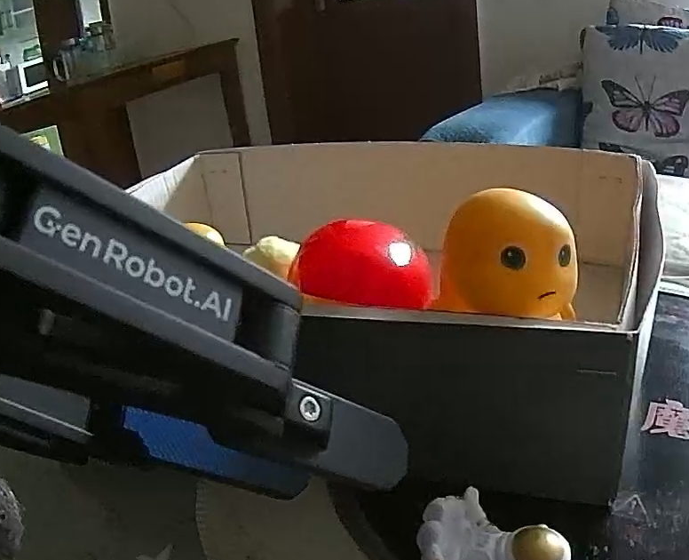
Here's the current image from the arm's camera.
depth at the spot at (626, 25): 4.8 feet.
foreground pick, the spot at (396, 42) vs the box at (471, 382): The box at (471, 382).
